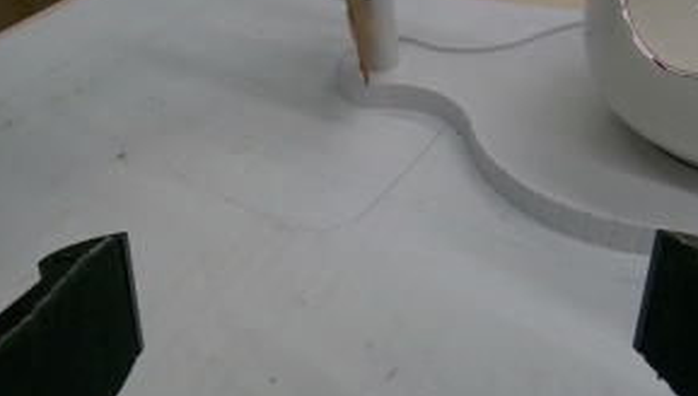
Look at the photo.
Camera-to-pixel (346, 112) range?
31.1 cm.
Camera-to-pixel (382, 189) range?
25.7 cm.
Camera-to-pixel (112, 225) range?
27.0 cm.
Camera-to-pixel (283, 389) range?
18.6 cm.
Camera-to-pixel (35, 42) range?
48.7 cm.
Camera-to-pixel (679, 102) range?
17.8 cm.
If I'm looking through this camera, how far away is pixel (163, 394)?
19.2 cm.
